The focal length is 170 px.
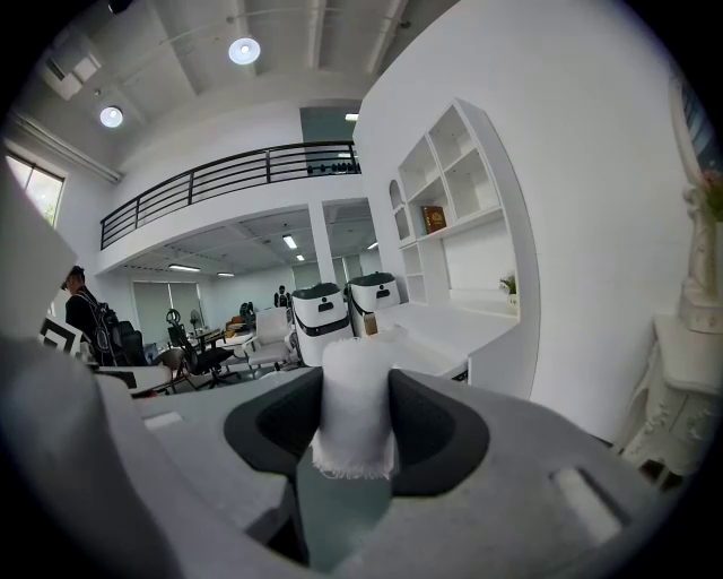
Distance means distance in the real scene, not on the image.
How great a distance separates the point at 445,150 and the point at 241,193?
2.768m

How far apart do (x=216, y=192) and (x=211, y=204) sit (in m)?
0.329

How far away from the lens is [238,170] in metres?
2.246

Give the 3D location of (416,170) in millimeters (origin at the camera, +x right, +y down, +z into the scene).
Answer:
(490, -990, 1236)

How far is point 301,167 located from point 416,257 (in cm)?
254.2

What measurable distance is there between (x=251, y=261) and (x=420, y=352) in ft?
19.590

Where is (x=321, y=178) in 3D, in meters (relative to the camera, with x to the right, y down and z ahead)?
(-0.582, -1.748, 2.427)

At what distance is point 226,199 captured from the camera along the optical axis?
6.896 feet

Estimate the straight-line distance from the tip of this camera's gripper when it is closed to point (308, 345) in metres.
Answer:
1.729

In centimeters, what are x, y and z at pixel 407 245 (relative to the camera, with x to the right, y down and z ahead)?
(41.3, -35.3, 138.8)

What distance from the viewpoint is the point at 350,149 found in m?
2.662

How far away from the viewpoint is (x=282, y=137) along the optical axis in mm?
2449

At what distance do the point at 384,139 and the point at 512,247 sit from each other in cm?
190.6

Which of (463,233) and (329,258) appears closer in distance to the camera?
(463,233)

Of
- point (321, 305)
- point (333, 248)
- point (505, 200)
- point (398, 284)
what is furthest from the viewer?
point (333, 248)

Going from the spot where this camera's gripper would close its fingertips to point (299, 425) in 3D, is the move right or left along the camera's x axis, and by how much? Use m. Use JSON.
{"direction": "left", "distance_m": 0.025}

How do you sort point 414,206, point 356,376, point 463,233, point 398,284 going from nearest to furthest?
point 356,376 < point 463,233 < point 414,206 < point 398,284

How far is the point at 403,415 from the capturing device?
8.3 cm

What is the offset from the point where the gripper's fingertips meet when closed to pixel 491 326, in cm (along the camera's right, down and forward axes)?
(60.0, 11.7, 53.1)

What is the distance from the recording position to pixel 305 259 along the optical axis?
5.751 meters

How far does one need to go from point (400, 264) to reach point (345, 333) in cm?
105.4

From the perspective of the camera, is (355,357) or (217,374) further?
(217,374)

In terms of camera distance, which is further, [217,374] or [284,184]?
[284,184]

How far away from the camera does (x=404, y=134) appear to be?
1.274 meters

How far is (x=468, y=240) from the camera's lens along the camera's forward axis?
104.2 cm

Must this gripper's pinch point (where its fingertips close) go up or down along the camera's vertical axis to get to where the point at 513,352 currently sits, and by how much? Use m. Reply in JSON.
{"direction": "down", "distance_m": 0.229}

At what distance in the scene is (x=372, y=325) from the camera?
5.170 feet
